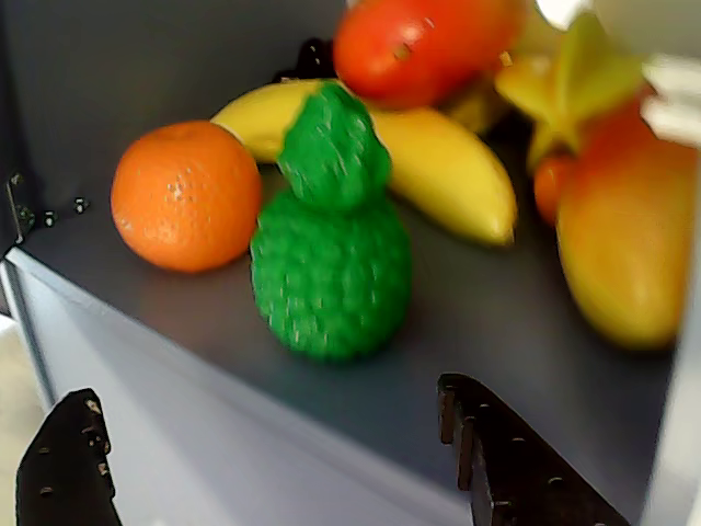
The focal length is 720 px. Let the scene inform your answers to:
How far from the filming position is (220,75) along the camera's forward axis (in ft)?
1.05

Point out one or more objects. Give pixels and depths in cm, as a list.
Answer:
- orange (186, 194): 22.1 cm
- banana (438, 159): 24.7 cm
- pineapple (330, 247): 17.4 cm
- mango (624, 247): 17.8 cm

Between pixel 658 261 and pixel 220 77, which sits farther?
pixel 220 77

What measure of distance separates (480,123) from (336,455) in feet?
0.65

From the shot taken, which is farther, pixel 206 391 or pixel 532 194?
pixel 532 194

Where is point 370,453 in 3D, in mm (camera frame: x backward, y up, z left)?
(-166, -45, 1)

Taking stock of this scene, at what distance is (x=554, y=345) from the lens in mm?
199

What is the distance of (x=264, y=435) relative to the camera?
0.19 m

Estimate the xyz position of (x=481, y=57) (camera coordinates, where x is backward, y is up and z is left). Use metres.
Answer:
(-0.256, 0.073, -0.038)

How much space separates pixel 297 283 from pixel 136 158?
0.09m

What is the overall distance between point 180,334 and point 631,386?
0.418 ft

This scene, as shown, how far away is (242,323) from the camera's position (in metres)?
0.21

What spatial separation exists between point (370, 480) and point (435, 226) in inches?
4.45

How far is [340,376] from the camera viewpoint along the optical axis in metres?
0.19

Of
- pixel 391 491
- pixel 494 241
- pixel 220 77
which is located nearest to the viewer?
pixel 391 491

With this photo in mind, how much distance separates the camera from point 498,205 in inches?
9.08

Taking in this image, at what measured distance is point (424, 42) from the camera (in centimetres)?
23.9

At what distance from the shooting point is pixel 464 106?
31.8cm
